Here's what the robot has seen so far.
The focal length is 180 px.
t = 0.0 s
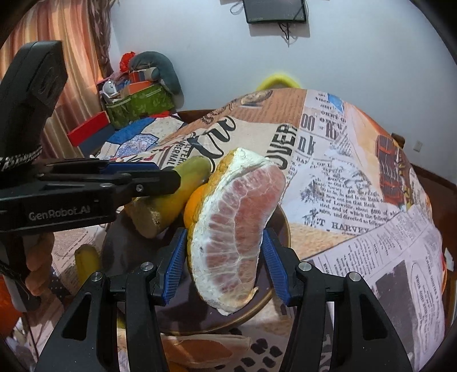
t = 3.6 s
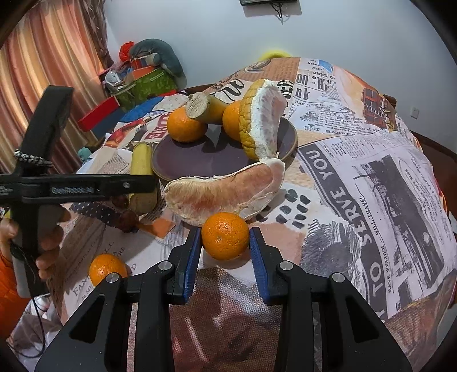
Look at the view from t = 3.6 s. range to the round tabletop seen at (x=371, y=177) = 145 millimetres.
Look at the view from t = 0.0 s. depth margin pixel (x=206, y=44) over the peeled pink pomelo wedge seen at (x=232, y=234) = 923 millimetres.
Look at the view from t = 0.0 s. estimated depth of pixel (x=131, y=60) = 1162 millimetres.
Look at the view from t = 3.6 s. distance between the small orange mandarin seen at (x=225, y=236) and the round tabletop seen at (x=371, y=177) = 172 millimetres.
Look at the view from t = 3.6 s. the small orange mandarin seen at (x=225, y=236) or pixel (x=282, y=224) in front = The small orange mandarin seen at (x=225, y=236).
